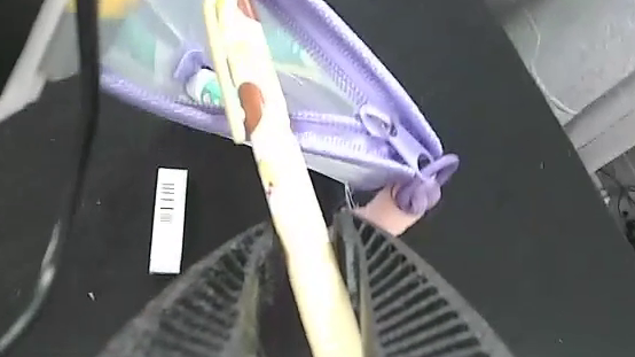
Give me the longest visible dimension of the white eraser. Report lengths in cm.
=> 6
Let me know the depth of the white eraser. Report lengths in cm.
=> 31
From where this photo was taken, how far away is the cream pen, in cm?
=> 13
